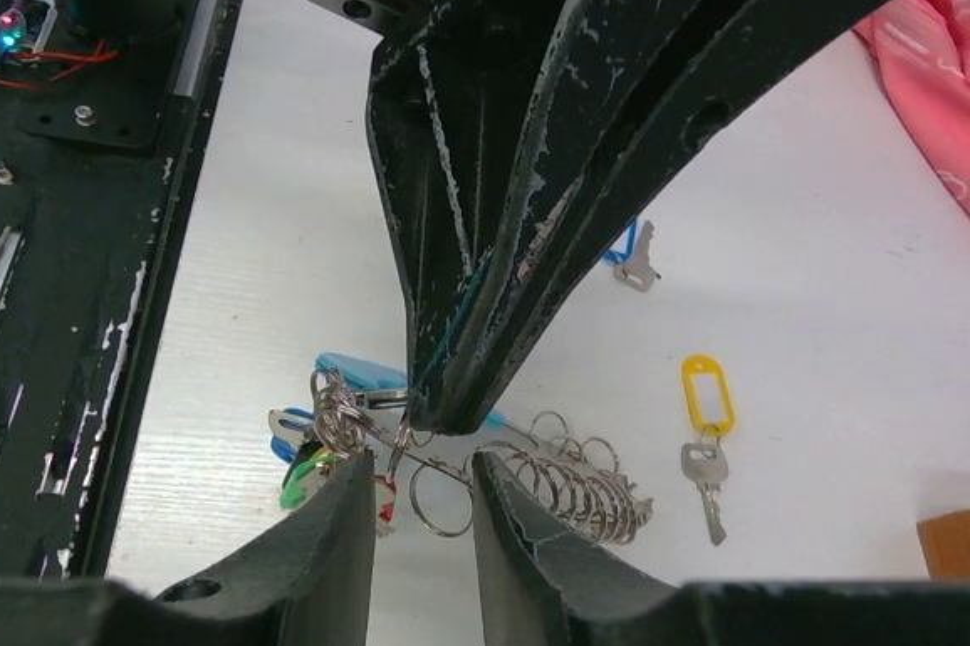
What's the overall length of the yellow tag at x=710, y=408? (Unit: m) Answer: 0.048
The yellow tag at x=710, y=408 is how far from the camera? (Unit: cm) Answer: 35.2
